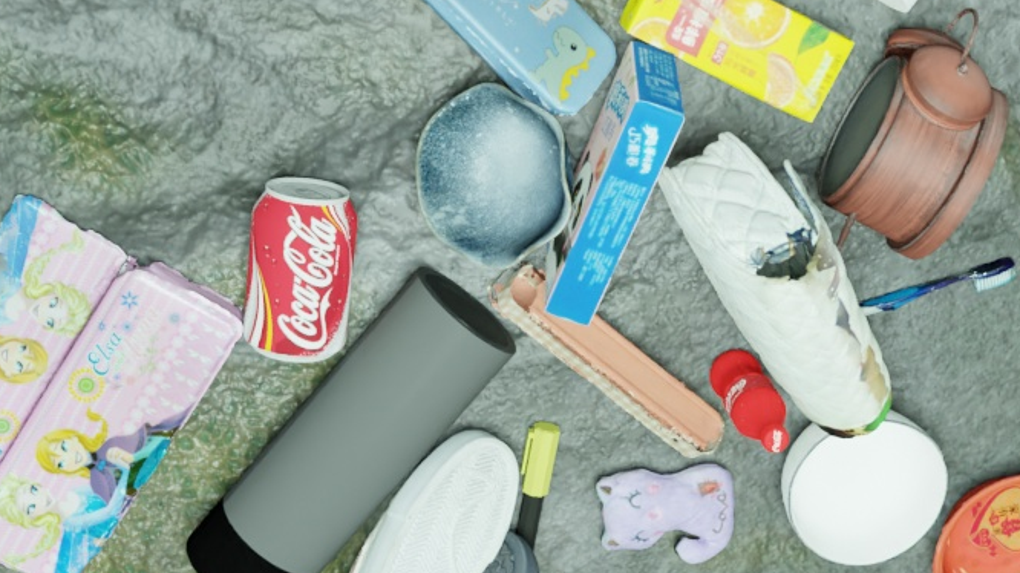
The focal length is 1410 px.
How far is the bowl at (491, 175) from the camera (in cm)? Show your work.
Edges: (494, 83), (495, 270)
True size: about 11.6 cm
Apparent size = sqrt((495 - 494)^2 + (270 - 83)^2) = 187 px
Depth = focal length * true size / apparent size = 1410 * 11.6 / 187 = 87.5 cm
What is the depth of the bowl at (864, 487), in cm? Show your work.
Edges: (780, 485), (948, 485)
True size: about 11.8 cm
Apparent size = 948 - 780 = 168 px
Depth = focal length * true size / apparent size = 1410 * 11.8 / 168 = 99.0 cm
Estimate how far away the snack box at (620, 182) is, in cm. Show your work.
Edges: (667, 51), (559, 318)
True size: about 17.5 cm
Apparent size = sqrt((667 - 559)^2 + (318 - 51)^2) = 288 px
Depth = focal length * true size / apparent size = 1410 * 17.5 / 288 = 85.7 cm
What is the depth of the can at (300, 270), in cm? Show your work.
Edges: (308, 178), (292, 362)
True size: about 11.6 cm
Apparent size = sqrt((308 - 292)^2 + (362 - 178)^2) = 185 px
Depth = focal length * true size / apparent size = 1410 * 11.6 / 185 = 88.4 cm
